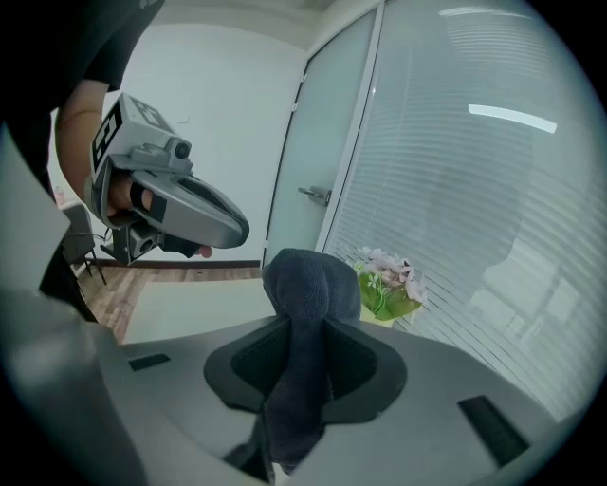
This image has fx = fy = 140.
From the lens, the dark blue cloth located at x=305, y=275 is about 10.8 cm away.
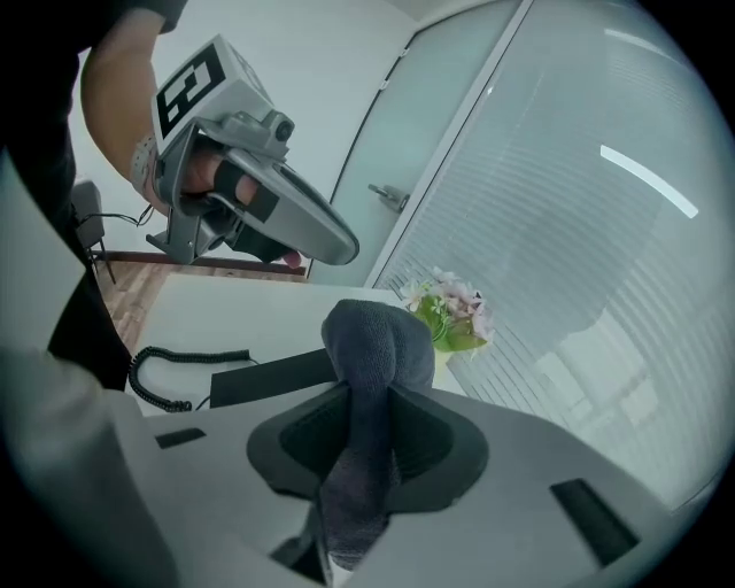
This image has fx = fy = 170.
From the lens, the cloth located at x=376, y=349 is about 10.5 cm away.
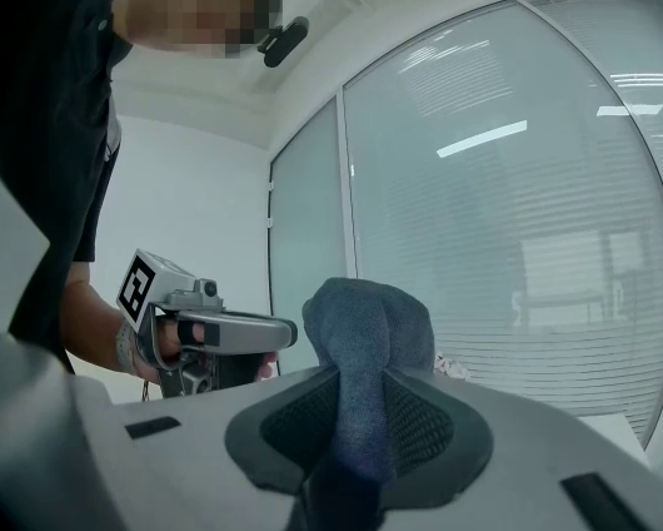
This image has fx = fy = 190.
From the lens, the bunched dark blue cloth located at x=364, y=338 is about 10.0 cm away.
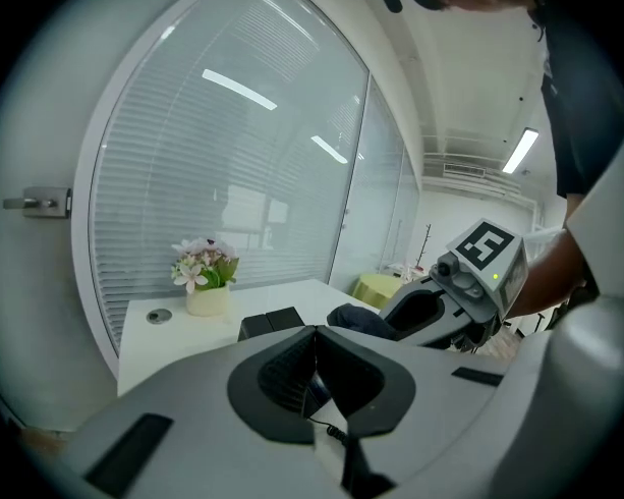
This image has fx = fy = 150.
From the lens, the point at x=391, y=177 is about 136.3 cm away.
